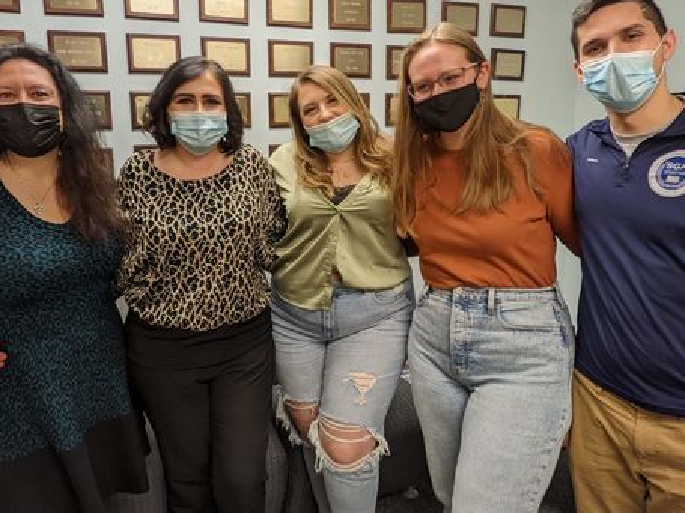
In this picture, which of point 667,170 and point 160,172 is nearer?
point 667,170

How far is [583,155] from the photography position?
4.19ft

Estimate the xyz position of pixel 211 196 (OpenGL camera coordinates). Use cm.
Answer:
(-35, 16, -135)

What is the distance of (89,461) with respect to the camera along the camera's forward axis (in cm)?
128

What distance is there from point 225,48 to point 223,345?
133 centimetres

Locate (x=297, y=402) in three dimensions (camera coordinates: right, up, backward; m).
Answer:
(-0.14, -0.43, -1.60)

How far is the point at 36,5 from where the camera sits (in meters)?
1.84

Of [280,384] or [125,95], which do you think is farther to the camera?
[125,95]

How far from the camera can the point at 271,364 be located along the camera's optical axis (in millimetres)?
1544

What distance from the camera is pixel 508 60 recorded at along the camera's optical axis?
260 centimetres

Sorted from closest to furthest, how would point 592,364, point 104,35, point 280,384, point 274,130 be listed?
point 592,364 → point 280,384 → point 104,35 → point 274,130

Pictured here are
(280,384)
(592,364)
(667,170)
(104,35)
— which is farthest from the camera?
(104,35)

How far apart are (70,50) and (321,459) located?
1742 mm

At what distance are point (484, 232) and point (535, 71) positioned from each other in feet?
6.11

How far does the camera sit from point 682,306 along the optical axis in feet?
3.72

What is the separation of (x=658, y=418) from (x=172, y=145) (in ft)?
4.53

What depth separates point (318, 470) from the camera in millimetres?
1592

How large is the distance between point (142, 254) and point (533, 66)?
2288 mm

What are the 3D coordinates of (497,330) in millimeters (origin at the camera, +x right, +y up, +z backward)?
(362, -167, -1239)

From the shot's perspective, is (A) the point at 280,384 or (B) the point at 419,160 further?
(A) the point at 280,384

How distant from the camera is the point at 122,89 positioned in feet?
6.65

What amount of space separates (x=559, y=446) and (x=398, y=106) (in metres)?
0.93

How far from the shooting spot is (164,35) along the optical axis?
2017 millimetres
